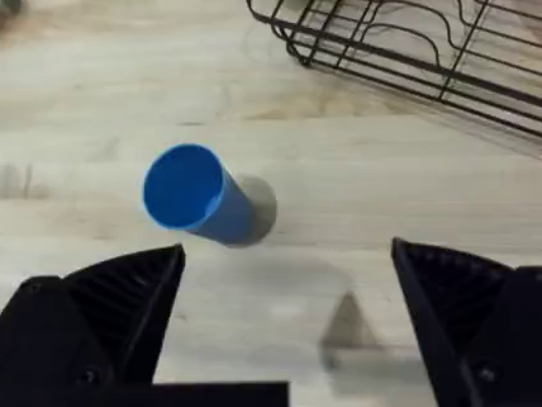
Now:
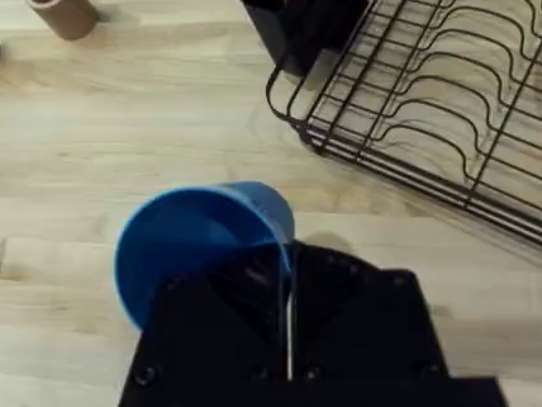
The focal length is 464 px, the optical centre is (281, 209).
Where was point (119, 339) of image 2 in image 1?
[132, 242]
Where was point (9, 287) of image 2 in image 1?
[35, 205]
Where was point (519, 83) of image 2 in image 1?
out of view
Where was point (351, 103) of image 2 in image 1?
[336, 15]
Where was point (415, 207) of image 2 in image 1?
[395, 105]
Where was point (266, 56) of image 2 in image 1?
out of view
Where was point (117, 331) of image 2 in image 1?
[129, 236]
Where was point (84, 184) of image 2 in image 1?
[96, 112]
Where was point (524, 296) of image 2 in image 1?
[499, 177]
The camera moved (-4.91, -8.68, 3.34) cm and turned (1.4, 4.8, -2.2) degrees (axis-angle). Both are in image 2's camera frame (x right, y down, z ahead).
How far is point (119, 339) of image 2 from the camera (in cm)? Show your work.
In image 1: (132, 242)
Lens distortion: small
Corrected for the turn = (132, 242) rotated by (-1.4, -4.8, 2.2) degrees = (86, 248)
Disparity in y = 248 - 339 = -91 px
Pixels from centre = 248 - 209 = 39 px
Depth = (focal length · move down - pixels from centre · move ahead) / disparity = (464 · (-8.68) - 39 · 3.34) / (-91) = (-4027.52 - 130.26) / (-91) = -4157.78 / (-91) = 45.7 cm
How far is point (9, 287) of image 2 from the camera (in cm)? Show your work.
In image 1: (35, 205)
Lens distortion: small
Corrected for the turn = (35, 205) rotated by (-1.4, -4.8, 2.2) degrees = (-17, 206)
Disparity in y = 206 - 287 = -81 px
Pixels from centre = 206 - 209 = -3 px
Depth = (focal length · move down - pixels from centre · move ahead) / disparity = (464 · (-8.68) - (-3) · 3.34) / (-81) = (-4027.52 - (-10.02)) / (-81) = -4017.5 / (-81) = 49.6 cm
